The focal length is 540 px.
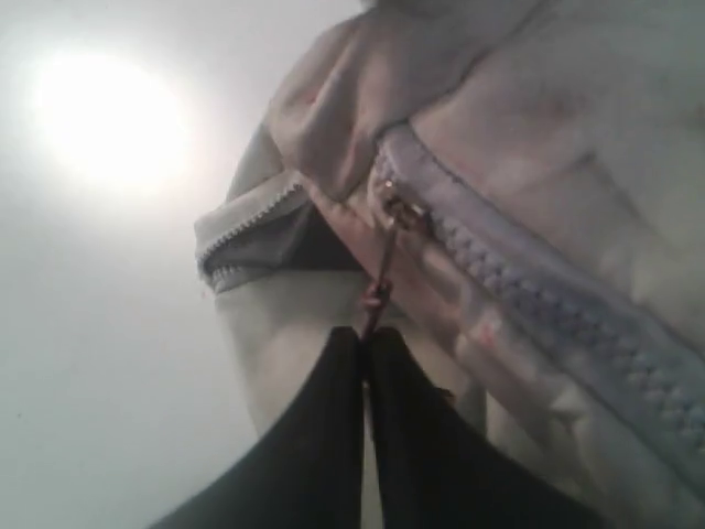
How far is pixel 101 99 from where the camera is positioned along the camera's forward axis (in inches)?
14.33

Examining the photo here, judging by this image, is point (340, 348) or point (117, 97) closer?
point (340, 348)

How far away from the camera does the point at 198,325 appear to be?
0.247 metres

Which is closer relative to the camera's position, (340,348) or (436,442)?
(436,442)

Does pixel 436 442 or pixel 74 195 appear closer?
pixel 436 442

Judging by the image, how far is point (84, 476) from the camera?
0.776 ft

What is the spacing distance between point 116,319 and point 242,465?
22.3 centimetres

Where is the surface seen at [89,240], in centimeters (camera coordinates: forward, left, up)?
(30.4, 14.5, 0.0)

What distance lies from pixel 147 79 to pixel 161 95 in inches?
0.95

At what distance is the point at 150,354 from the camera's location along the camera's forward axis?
0.824 feet

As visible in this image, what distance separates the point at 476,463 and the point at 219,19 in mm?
344

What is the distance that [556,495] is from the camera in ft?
0.200

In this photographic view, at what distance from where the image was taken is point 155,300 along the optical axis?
26.4 cm

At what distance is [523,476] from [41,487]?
0.251 metres

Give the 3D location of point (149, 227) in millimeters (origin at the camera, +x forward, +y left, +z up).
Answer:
(289, 107, 7)

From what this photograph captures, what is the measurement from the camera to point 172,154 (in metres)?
0.309

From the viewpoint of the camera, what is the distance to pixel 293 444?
76 millimetres
